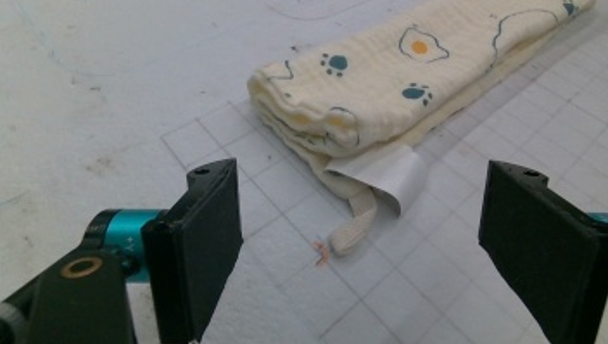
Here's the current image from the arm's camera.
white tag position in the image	386,173
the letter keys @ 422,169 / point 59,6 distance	letter keys not found
